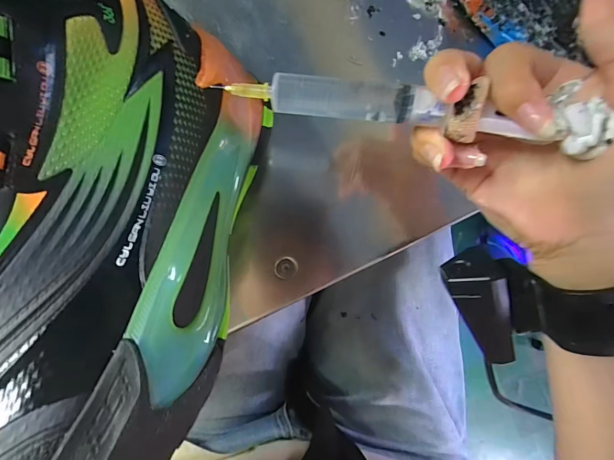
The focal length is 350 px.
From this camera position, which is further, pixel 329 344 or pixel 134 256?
pixel 329 344

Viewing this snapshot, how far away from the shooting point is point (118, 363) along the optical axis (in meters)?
0.101

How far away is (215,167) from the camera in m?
0.152

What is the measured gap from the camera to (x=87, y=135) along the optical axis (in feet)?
0.399

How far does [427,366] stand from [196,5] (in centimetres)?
34.6

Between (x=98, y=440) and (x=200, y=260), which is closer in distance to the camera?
(x=98, y=440)

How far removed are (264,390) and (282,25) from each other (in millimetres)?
303

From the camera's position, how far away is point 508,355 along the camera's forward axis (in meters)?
0.214

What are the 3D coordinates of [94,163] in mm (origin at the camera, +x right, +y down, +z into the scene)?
(-70, -22, 120)

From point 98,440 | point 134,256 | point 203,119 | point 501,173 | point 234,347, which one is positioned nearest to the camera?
point 98,440

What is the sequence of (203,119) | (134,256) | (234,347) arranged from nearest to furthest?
1. (134,256)
2. (203,119)
3. (234,347)

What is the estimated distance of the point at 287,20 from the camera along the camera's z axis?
0.792 feet

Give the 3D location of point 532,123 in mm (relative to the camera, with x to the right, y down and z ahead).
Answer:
(89, -42, 136)

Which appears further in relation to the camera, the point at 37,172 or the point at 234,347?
the point at 234,347

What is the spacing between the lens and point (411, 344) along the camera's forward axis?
1.060 feet

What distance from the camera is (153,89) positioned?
14.0cm

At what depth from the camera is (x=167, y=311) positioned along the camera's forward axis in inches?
4.45

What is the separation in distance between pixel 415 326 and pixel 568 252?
0.181 meters

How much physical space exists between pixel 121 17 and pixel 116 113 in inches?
1.69

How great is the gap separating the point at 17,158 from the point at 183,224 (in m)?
0.050

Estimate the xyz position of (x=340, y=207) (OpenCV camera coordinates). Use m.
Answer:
(0.033, -0.022, 0.345)

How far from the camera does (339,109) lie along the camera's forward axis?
0.164 meters
